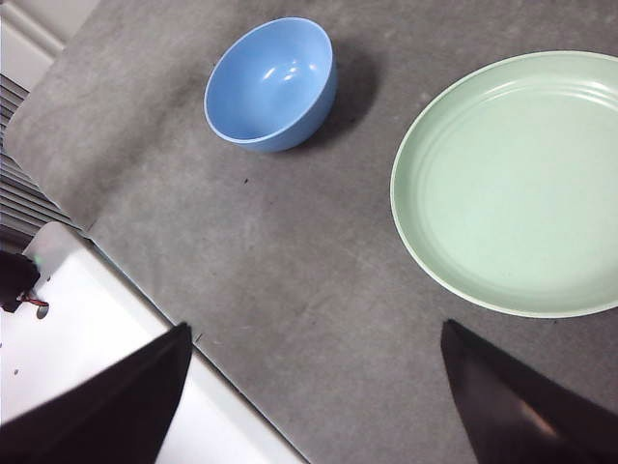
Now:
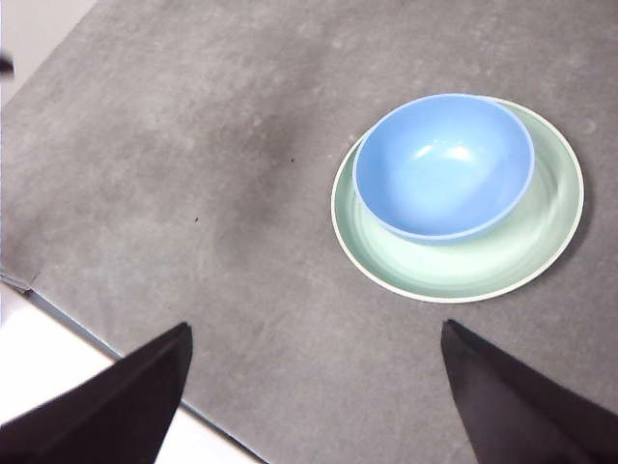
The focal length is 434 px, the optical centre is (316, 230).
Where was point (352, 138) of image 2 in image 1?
[425, 98]
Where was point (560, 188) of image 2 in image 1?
out of view
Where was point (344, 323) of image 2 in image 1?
[393, 317]
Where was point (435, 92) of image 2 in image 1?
[535, 42]
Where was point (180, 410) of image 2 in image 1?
[218, 381]
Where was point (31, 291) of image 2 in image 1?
[89, 239]
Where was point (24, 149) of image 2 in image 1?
[85, 89]
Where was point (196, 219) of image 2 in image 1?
[246, 181]
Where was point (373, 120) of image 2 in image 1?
[452, 75]
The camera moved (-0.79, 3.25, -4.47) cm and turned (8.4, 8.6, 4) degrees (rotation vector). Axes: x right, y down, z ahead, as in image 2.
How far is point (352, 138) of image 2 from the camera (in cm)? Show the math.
Same point in image 1: (425, 98)
Lens distortion: small
Corrected for the turn = (425, 98) rotated by (-8.4, -8.6, -4) degrees = (349, 163)
Parallax in y = 163 - 138 = 25 px
Pixels from centre = 163 - 230 = -67 px
Depth = (focal length * move down - pixels from centre * move ahead) / parallax = (434 * 3.25 - (-67) * (-4.47)) / 25 = (1410.5 - 299.49) / 25 = 1111.01 / 25 = 44.4 cm
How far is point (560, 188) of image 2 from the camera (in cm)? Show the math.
Same point in image 1: out of view, so can't triangulate
Depth by eye: about 34.8 cm
